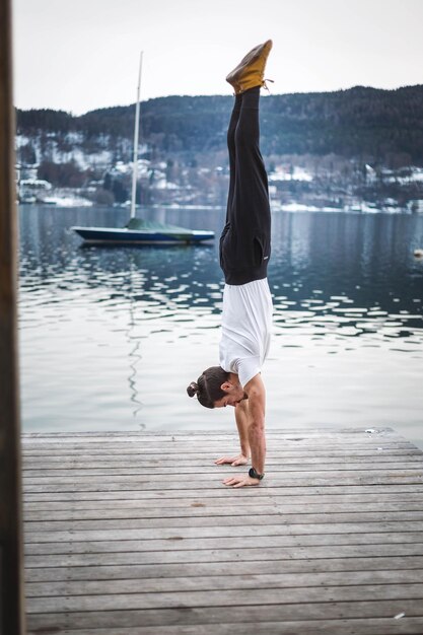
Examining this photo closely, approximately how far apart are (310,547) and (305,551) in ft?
0.18

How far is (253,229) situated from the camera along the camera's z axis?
4.50 meters

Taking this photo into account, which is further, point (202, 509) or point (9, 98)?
point (202, 509)

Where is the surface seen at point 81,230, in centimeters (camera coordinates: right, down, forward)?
(-758, -506, 5038)

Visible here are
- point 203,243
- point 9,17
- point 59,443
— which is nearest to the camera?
point 9,17

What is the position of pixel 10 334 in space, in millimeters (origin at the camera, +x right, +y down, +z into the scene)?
(-433, 36, 1860)

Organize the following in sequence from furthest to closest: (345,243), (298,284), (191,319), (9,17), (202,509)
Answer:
(345,243) → (298,284) → (191,319) → (202,509) → (9,17)

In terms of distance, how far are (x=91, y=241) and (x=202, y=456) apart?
47796 mm

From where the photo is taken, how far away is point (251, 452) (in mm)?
4859

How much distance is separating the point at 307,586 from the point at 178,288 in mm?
27167

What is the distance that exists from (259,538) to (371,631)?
913mm

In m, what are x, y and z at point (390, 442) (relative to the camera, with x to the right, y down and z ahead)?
(1.18, 0.83, 5.72)

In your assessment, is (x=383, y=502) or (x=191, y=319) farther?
(x=191, y=319)

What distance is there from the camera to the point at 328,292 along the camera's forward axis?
3027 cm

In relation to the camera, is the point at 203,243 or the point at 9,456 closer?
the point at 9,456

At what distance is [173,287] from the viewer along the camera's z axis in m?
30.8

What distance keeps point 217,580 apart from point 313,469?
1608 millimetres

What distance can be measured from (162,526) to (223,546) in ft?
1.19

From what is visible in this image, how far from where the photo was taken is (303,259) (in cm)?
4862

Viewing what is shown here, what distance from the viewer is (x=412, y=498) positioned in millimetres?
4547

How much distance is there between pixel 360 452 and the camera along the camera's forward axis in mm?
5418

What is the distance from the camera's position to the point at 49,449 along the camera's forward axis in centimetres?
540

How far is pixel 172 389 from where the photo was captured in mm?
13398
